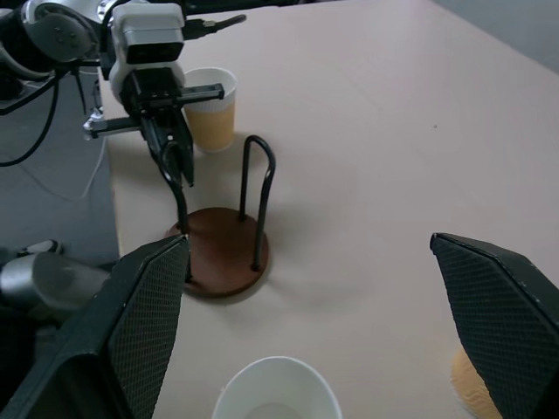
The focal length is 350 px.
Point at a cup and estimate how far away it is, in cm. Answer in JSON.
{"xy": [278, 388], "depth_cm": 22.9}
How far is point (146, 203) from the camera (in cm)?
38.0
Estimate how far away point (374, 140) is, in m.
0.472
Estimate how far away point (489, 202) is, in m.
0.404
